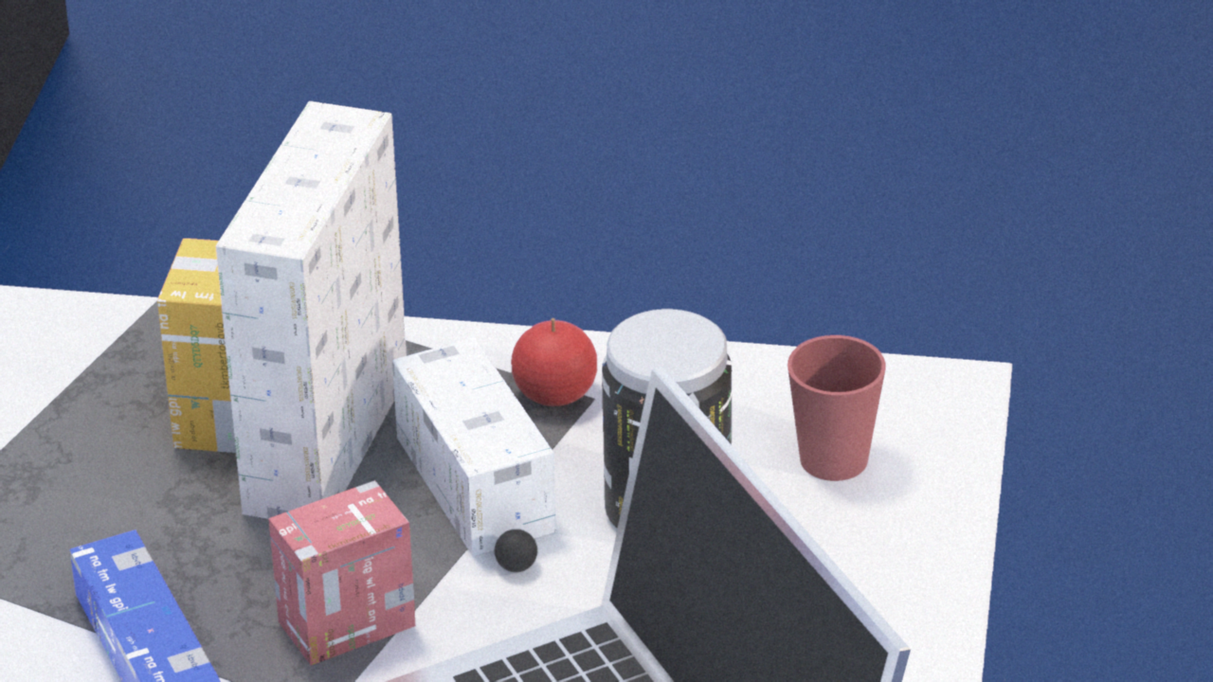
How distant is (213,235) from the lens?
3758mm

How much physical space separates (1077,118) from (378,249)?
1.61 metres

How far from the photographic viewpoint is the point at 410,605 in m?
2.34

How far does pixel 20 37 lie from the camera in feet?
12.76

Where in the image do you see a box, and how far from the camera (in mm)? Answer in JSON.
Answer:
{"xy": [474, 444], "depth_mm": 2390}

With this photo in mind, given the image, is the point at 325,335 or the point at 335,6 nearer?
the point at 325,335

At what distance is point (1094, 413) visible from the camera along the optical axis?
137.50 inches

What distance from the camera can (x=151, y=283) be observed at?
12.109 ft

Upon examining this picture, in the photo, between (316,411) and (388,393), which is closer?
(316,411)

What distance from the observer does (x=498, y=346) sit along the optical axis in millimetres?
2596

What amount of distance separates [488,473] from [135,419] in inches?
11.98

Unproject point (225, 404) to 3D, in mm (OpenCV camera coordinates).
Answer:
(-263, 44, 2474)

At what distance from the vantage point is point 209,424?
8.158 ft

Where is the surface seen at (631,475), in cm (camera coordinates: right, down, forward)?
(1.6, 8.6, 229.4)

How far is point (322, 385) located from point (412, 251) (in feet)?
4.46

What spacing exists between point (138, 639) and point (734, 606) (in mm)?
387

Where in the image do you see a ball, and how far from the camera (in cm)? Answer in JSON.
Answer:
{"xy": [515, 550], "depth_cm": 237.5}

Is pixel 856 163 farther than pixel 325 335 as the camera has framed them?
Yes

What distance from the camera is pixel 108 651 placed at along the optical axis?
232.5cm
